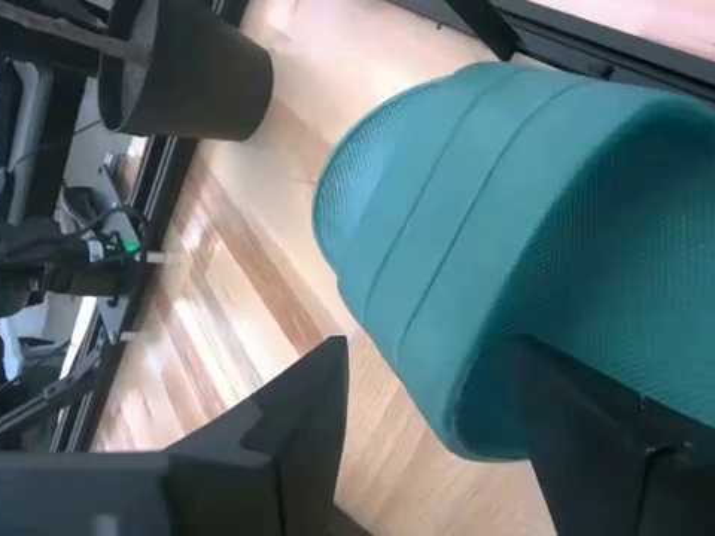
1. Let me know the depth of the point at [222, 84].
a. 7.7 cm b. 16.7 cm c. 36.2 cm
c
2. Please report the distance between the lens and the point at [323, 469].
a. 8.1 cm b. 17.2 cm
a
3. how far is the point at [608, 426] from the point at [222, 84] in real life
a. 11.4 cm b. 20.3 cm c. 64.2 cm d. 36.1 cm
d
